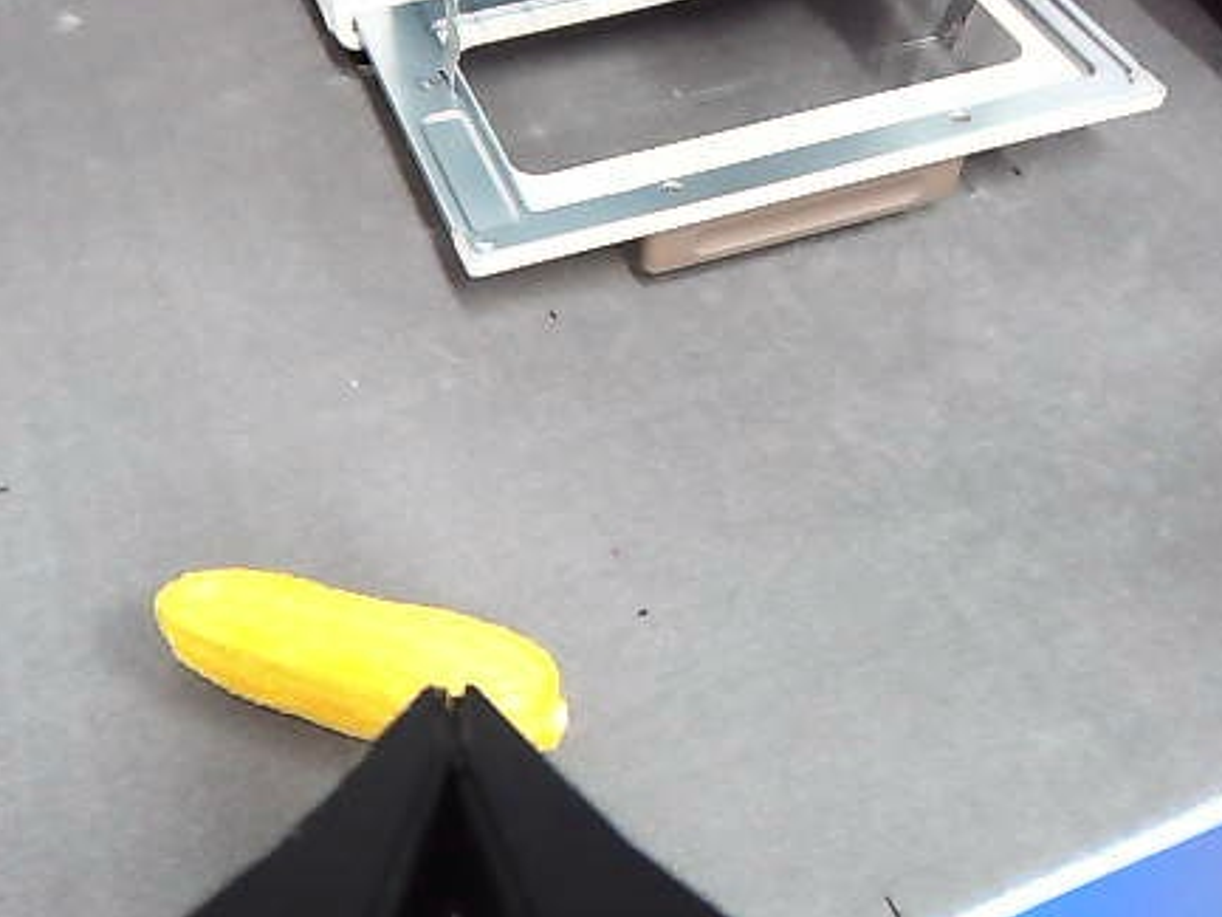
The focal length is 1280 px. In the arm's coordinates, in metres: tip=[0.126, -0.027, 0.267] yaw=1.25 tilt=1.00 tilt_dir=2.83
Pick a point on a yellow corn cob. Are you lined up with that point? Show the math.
Yellow corn cob: pixel (337, 658)
Spot straight below the gripper: below the picture
Error right in the picture ≈ -0.038 m
Error up in the picture ≈ 0.133 m
Picture right, in the arm's axes = (cos(yaw), sin(yaw)) = (cos(1.25), sin(1.25)) = (0.315, 0.949)
Picture up, in the arm's axes = (-sin(yaw), cos(yaw)) = (-0.949, 0.315)
Move = error right × picture right + error up × picture up = -0.038 × (0.315, 0.949) + 0.133 × (-0.949, 0.315) = (-0.138, 0.006) m
Target = tip + move = (0.126, -0.027) + (-0.138, 0.006) = (-0.012, -0.021) m
Distance to move = √((-0.138)² + 0.006²) = 0.138 m
Lined up (within 0.02 m)? 0.138 ≥ 0.02, so no
